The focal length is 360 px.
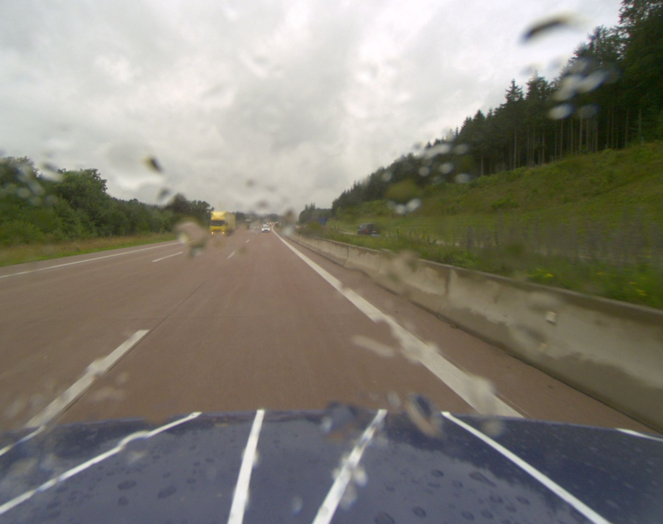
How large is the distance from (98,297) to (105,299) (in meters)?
0.41

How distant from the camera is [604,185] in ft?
146

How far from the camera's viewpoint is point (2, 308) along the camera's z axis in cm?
681

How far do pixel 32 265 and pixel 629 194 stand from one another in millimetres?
48907

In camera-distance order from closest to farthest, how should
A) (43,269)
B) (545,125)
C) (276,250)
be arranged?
(43,269), (276,250), (545,125)

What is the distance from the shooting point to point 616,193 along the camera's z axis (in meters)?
41.6

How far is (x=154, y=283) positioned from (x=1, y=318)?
4321mm

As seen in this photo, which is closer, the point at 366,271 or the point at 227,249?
the point at 366,271

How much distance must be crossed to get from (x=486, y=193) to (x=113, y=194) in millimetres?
70086

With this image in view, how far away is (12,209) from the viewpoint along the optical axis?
35798 millimetres

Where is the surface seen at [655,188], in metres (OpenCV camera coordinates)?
(28.01, -6.88, 38.39)

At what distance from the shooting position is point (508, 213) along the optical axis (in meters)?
51.8

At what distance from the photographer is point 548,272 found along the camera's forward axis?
6.01 meters

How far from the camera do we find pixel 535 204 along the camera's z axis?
50.1 metres

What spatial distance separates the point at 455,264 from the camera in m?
7.21

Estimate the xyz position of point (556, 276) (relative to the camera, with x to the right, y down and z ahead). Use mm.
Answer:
(3134, 168, 6079)

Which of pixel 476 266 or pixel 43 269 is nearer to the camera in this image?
pixel 476 266

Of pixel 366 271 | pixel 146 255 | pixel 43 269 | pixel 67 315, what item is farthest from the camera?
pixel 146 255

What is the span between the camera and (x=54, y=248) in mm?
27934

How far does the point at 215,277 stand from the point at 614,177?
158ft

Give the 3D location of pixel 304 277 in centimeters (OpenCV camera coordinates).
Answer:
(-100, 46, 1161)

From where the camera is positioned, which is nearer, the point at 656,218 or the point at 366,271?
the point at 366,271

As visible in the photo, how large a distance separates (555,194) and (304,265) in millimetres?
45397
